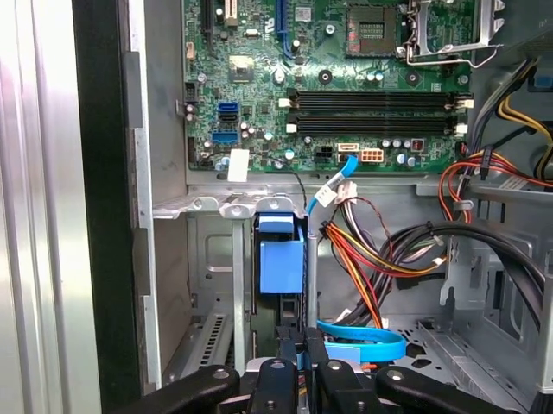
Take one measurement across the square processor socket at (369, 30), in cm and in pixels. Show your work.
Actual size ≈ 4.1 cm
Edges: (347, 30), (395, 32)
Apparent size = √((395 − 347)² + (32 − 30)²) = 48 px
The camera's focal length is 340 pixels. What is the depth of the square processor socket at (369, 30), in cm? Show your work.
Distance = focal length × actual size ÷ apparent size = 340 × 4.1 ÷ 48 = 29.0 cm
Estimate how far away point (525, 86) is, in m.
0.301
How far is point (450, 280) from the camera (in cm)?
27.0
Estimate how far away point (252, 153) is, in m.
0.296
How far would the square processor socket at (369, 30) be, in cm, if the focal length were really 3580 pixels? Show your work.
Distance = focal length × actual size ÷ apparent size = 3580 × 4.1 ÷ 48 = 305.8 cm
